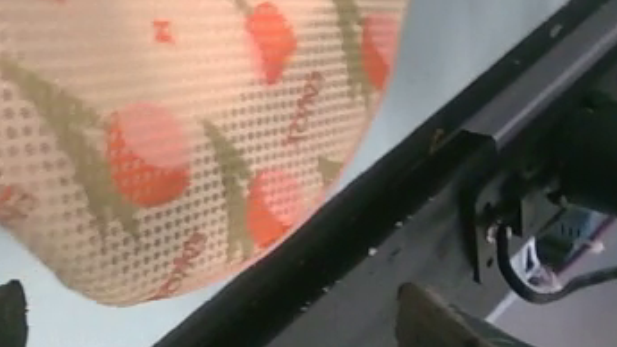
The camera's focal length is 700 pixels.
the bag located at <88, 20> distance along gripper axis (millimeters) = 39
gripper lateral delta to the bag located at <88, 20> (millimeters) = left 24
